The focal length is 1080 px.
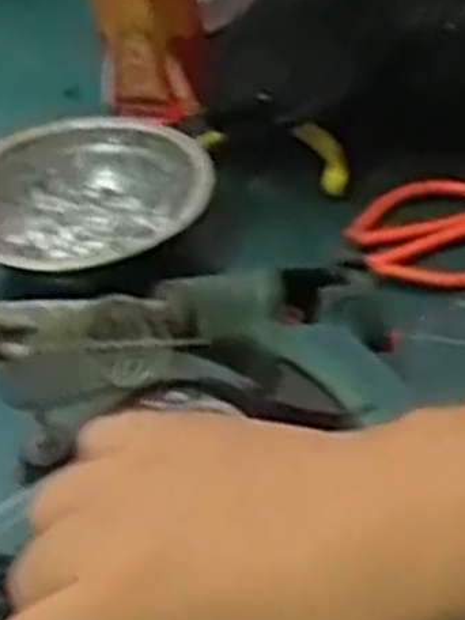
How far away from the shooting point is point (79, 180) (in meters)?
0.57

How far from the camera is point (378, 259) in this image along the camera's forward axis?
50.7 centimetres

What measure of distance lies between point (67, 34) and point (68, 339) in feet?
1.65

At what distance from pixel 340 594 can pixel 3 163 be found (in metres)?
0.34

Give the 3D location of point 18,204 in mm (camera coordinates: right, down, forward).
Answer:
(-110, -54, 550)

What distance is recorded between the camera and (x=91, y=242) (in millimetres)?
525

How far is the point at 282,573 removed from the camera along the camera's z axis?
269 mm

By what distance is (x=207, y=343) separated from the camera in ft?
1.34

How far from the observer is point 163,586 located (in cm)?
27.2

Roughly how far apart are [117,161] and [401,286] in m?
0.16

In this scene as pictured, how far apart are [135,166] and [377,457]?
0.31m

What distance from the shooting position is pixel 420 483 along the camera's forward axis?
0.28m

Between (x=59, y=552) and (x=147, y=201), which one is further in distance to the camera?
(x=147, y=201)

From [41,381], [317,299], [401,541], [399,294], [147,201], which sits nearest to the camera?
[401,541]

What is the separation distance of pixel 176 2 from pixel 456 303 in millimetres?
225

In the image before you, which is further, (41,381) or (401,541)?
(41,381)

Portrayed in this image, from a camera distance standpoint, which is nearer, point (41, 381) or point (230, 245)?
point (41, 381)

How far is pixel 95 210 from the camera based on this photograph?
0.54 metres

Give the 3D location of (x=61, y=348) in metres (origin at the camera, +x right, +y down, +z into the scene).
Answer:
(-0.061, 0.014, 0.390)

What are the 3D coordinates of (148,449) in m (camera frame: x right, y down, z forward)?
(-0.024, 0.039, 0.313)

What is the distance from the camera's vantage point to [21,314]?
14.93 inches

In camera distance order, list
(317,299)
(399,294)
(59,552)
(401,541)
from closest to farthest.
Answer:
1. (401,541)
2. (59,552)
3. (317,299)
4. (399,294)

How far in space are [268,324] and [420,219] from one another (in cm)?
15.2
